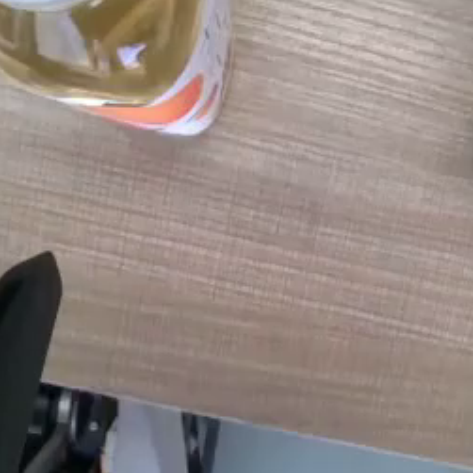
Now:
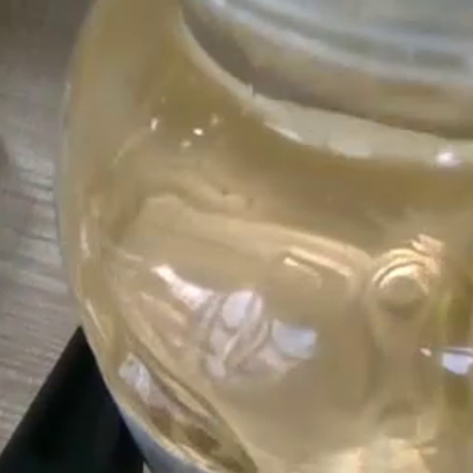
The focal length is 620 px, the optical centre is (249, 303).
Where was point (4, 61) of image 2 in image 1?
out of view
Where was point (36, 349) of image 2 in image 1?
out of view
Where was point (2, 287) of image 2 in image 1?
out of view
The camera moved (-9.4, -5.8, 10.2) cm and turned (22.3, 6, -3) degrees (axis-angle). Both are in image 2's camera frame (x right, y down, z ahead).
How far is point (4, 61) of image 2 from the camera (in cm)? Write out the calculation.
Same point in image 1: out of view, so can't triangulate
Depth by eye ≈ 20.9 cm
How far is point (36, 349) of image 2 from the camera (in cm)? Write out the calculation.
Same point in image 1: out of view, so can't triangulate
Depth by eye ≈ 18.9 cm
